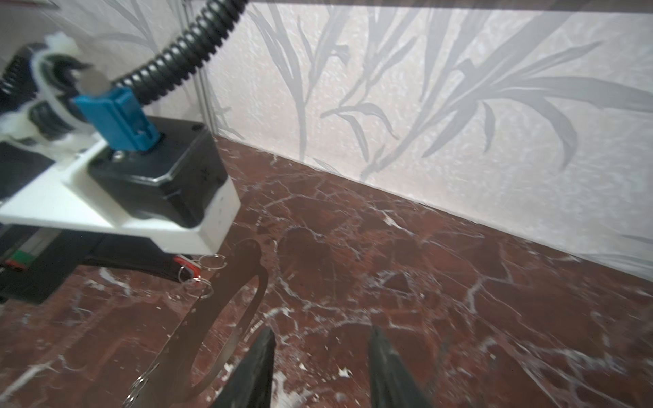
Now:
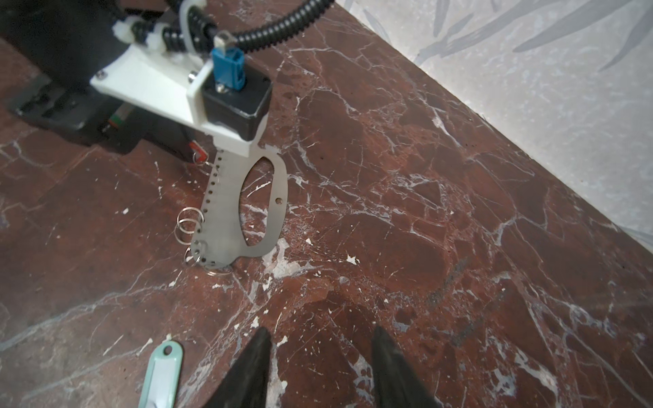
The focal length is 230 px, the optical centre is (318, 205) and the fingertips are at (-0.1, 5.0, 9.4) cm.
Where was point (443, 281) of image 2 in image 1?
[433, 367]
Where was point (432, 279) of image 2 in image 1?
[422, 368]
